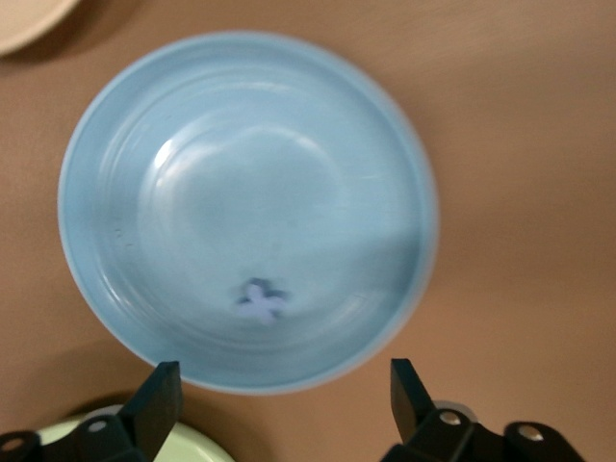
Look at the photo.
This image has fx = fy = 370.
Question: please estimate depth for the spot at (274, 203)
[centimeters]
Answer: 21.4 centimeters

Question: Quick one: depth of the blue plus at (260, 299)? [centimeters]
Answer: 23.0 centimeters

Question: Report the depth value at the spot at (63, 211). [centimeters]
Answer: 19.3 centimeters

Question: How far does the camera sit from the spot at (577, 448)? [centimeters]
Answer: 27.2 centimeters

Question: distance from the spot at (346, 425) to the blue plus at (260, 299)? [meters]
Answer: 0.119 meters

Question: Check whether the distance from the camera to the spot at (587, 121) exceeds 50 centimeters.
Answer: Nope

